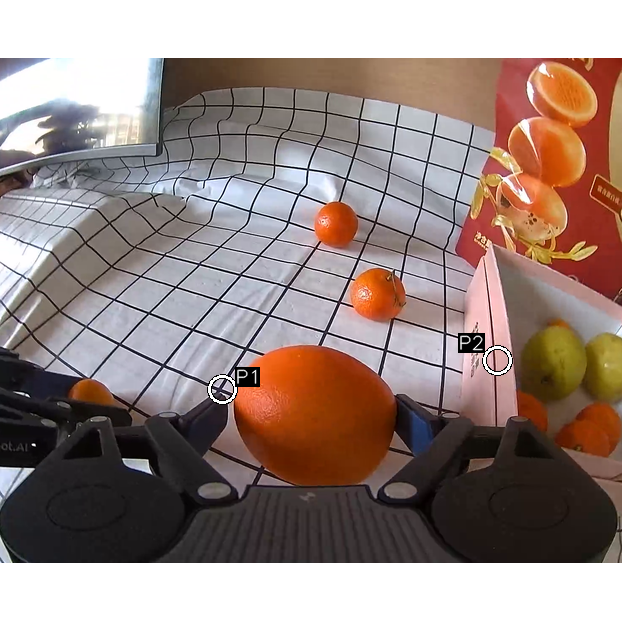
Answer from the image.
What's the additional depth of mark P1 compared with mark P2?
Approx. 38 mm.

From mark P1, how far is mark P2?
Approx. 172 mm.

